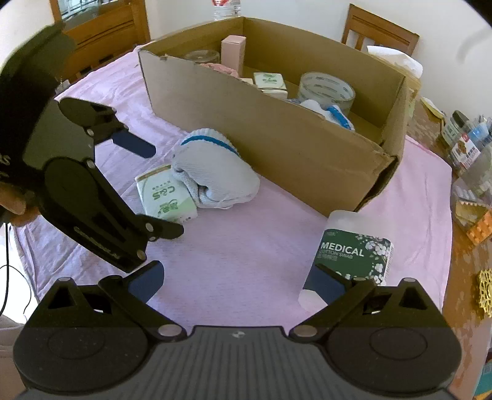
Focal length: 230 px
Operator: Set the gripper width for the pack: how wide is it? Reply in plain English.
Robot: The pack has a width of 45 mm.
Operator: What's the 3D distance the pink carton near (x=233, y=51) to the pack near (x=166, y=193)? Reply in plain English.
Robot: A straight line from the pink carton to the pack would be 234 mm long.
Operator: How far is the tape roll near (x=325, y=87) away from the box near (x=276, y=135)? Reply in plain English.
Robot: From the tape roll to the box it is 208 mm.
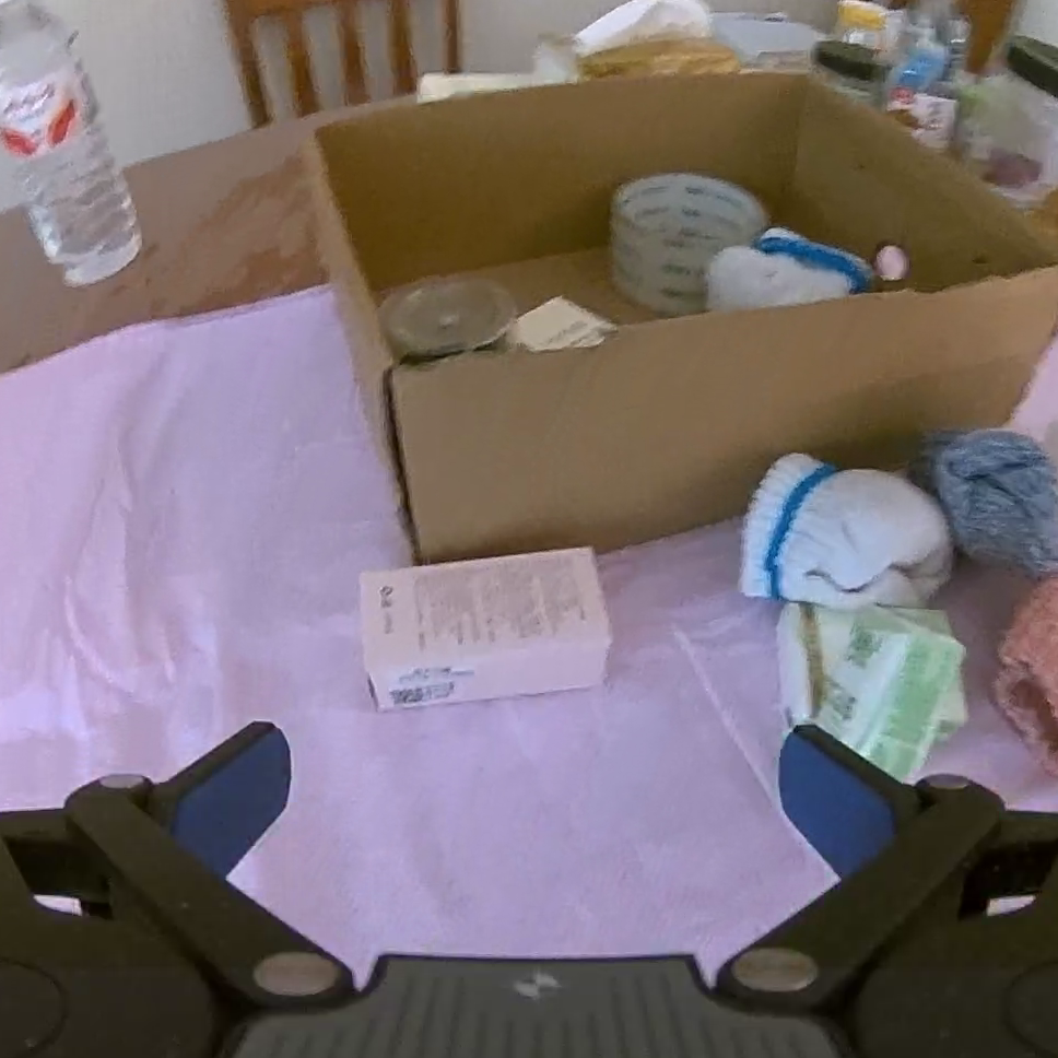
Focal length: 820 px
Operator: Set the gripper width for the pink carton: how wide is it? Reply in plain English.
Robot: The pink carton has a width of 45 mm.
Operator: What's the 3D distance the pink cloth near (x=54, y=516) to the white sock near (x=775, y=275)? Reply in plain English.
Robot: A straight line from the pink cloth to the white sock would be 343 mm long.
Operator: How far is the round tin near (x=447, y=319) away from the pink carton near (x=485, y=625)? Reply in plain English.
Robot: From the round tin to the pink carton it is 110 mm.
